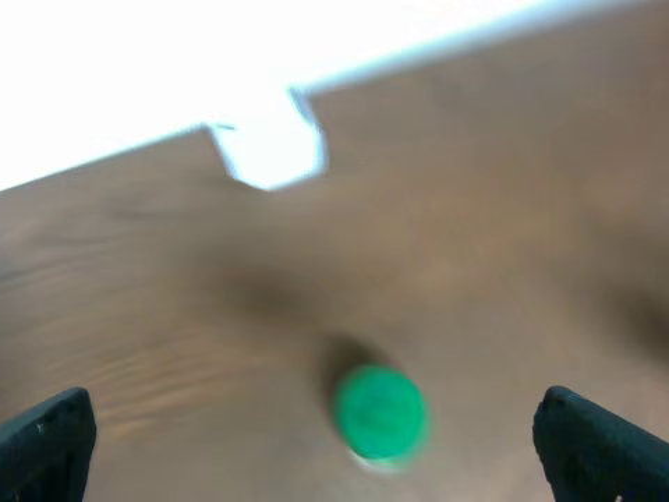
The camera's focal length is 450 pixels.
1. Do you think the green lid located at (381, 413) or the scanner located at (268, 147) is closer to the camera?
the green lid
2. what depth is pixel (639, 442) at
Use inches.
roughly 2.7 in
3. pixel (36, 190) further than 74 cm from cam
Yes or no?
no
